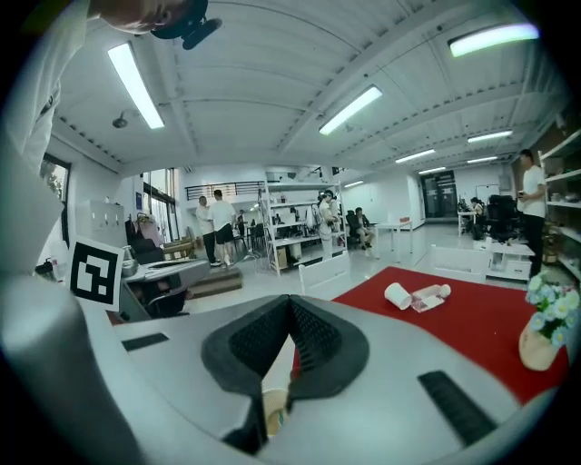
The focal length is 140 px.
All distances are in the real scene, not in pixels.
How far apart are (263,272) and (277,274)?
37.1 cm

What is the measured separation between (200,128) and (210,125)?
188 millimetres

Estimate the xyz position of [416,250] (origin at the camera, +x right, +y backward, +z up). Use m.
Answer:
(3.069, -2.680, -0.519)

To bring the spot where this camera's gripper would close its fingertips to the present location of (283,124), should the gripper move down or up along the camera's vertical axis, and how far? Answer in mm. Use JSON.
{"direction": "up", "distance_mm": 2005}

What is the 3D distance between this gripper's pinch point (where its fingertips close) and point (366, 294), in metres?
0.521

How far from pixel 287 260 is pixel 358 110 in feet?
9.513

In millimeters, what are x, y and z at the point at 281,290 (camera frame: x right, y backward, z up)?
(-168, -2099, -986)

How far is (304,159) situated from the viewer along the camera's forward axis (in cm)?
346.2

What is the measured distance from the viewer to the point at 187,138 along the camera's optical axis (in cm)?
167.0

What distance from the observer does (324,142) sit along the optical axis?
2.999 m

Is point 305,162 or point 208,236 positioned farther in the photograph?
point 305,162

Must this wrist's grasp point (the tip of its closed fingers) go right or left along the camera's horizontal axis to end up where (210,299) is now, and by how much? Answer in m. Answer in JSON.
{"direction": "left", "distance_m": 1.346}

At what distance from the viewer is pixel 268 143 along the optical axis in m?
2.767

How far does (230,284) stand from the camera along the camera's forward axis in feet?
7.360

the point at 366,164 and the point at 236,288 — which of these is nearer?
the point at 236,288

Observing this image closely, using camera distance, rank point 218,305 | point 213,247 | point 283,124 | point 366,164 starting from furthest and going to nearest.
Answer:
point 366,164, point 213,247, point 283,124, point 218,305

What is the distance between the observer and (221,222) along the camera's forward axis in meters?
2.690

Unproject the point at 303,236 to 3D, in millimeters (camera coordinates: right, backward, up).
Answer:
(270, -3204, -172)

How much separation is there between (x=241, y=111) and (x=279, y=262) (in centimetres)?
273.1

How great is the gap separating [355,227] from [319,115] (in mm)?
3003

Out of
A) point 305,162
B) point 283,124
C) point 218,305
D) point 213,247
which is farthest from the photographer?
point 305,162

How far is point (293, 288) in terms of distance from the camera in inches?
83.38

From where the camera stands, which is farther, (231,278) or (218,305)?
(231,278)

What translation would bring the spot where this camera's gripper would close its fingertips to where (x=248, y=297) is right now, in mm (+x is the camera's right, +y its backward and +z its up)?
(-679, -1844, -1011)

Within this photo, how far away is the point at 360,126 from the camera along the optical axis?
2321 millimetres

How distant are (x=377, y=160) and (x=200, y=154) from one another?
5365 millimetres

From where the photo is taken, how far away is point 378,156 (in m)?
3.805
